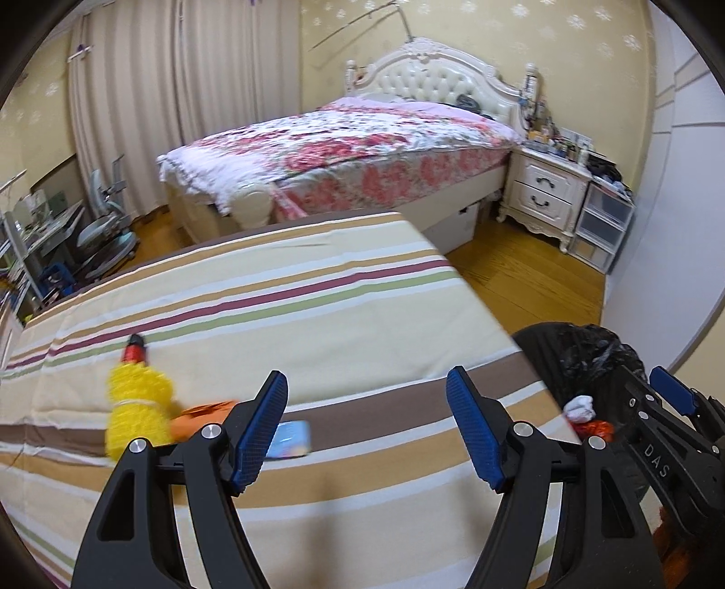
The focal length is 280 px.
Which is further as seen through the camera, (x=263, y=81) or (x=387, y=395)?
(x=263, y=81)

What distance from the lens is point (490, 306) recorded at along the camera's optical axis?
111.6cm

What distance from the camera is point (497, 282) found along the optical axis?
4.026ft

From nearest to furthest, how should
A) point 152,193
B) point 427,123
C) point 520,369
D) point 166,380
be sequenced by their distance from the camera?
point 166,380, point 520,369, point 427,123, point 152,193

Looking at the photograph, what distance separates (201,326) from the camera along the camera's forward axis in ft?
0.72

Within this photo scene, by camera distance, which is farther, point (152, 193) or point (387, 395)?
point (152, 193)

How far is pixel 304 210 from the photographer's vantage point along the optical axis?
63.1 cm

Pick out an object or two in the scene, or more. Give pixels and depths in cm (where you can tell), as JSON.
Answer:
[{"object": "orange wrapper", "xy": [200, 415], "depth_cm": 14.1}, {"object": "striped table cloth", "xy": [281, 317], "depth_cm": 22.4}, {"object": "small blue packet", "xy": [290, 438], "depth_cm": 15.0}, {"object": "yellow net", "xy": [136, 408]}]

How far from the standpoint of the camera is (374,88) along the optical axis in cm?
204.1

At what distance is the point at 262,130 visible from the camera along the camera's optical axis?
109.5cm

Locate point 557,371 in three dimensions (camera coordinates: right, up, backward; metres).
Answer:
(0.245, -0.086, -0.288)

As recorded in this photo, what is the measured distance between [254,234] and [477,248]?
1359mm

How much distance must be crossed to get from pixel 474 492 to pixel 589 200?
1799 mm

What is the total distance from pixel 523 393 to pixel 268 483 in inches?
6.87

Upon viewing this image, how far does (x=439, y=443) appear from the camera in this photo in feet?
0.48

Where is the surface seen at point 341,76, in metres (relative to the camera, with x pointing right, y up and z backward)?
(-0.261, 2.442, -2.232)

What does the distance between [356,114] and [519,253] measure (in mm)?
1356

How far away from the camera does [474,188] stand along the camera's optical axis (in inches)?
48.96
